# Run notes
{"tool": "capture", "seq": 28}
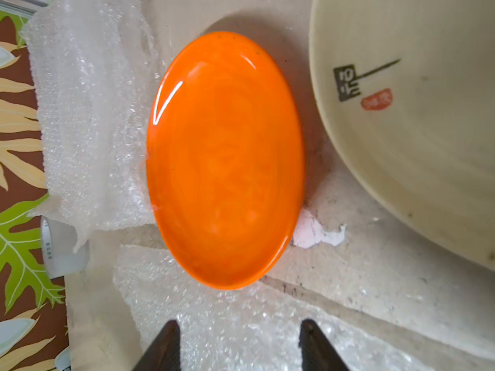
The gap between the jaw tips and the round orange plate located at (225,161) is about 4 in.
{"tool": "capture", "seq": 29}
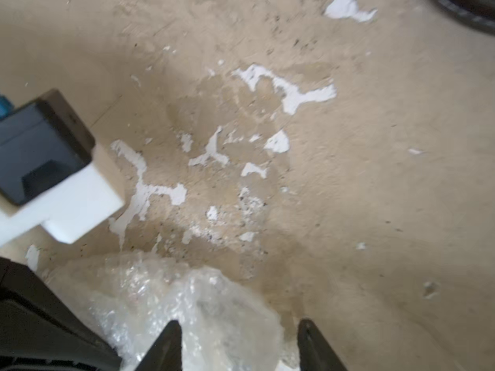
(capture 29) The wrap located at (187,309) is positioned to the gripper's left.
